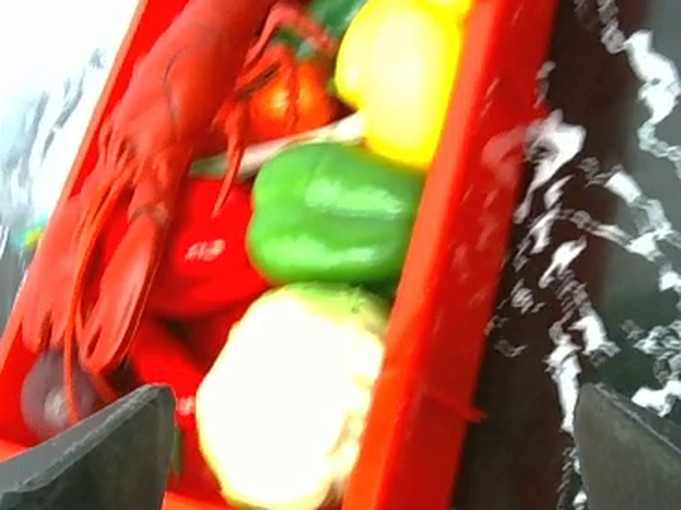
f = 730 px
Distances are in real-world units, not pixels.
Any idea how far point 613,475 is from point 308,76? No need to be exact. -> 330mm.
Any idea how far point 576,10 is from point 173,403? No need to be exact. -> 313mm.
Any idea how far point 596,422 is from point 284,383? No need to be exact. -> 148mm.
does point 596,422 sit closer to the lens than point 284,383 does
Yes or no? -> Yes.
